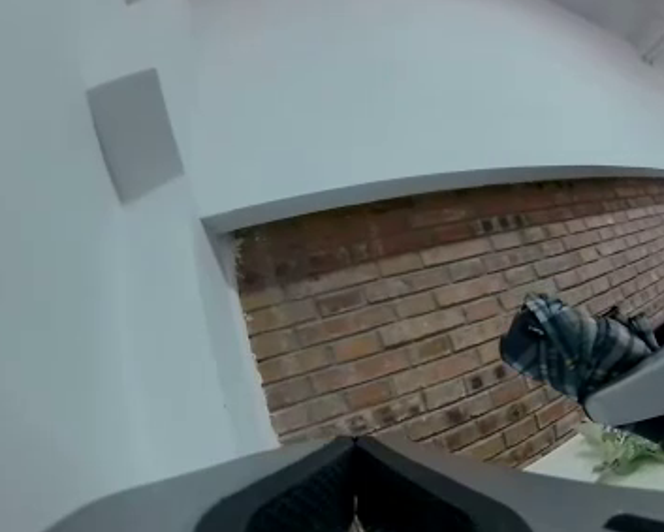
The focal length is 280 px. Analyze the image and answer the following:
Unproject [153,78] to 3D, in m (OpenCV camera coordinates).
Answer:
(-0.333, -0.356, 0.445)

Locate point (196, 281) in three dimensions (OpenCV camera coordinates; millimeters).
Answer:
(-239, 23, 479)

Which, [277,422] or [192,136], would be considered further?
[192,136]

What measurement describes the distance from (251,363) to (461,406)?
0.53 m

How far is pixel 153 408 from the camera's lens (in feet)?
1.29

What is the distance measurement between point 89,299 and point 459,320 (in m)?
0.80

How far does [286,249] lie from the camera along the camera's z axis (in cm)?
73.5

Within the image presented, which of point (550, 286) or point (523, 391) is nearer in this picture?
point (523, 391)

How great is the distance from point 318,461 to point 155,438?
464 millimetres

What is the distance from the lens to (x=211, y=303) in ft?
1.68

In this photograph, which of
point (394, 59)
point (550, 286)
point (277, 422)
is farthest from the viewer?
point (394, 59)

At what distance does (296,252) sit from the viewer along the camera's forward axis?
0.73m

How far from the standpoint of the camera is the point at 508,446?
57.9 cm

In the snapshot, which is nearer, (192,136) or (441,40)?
(192,136)

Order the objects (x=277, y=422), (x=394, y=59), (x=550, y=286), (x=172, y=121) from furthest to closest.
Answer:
(x=394, y=59) → (x=550, y=286) → (x=277, y=422) → (x=172, y=121)

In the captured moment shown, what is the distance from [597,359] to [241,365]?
59.1cm

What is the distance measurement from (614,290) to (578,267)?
21.0 centimetres

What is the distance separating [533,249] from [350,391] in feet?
2.40

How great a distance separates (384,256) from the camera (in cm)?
74.6

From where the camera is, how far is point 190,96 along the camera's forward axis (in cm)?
63.8

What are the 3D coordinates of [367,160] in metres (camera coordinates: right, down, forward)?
(0.083, -0.253, 0.662)

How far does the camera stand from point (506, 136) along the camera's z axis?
757 millimetres

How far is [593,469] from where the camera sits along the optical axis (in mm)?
279
